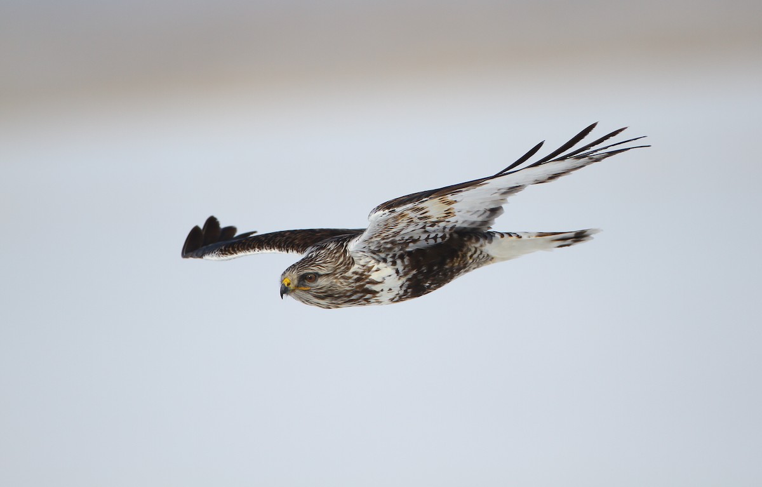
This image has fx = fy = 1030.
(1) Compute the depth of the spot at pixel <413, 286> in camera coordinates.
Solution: 154 centimeters
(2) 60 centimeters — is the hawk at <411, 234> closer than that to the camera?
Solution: No
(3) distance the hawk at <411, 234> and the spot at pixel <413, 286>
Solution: 9 centimeters
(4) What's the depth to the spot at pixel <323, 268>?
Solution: 151 centimeters
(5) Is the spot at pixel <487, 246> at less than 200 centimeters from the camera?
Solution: Yes
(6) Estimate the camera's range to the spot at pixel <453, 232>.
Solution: 153 centimeters
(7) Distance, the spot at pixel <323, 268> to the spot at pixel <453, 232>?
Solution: 20 centimeters
